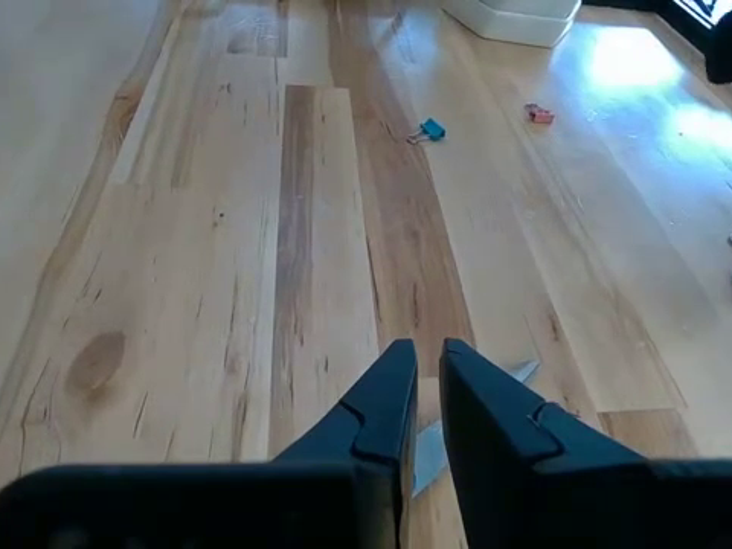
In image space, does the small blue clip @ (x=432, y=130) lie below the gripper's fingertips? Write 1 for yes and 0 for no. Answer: 0
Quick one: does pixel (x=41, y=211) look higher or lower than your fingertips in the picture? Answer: higher
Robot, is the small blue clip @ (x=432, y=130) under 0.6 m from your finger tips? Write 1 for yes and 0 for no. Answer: 1
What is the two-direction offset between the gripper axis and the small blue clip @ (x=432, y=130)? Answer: 0.019 m right, 0.031 m up
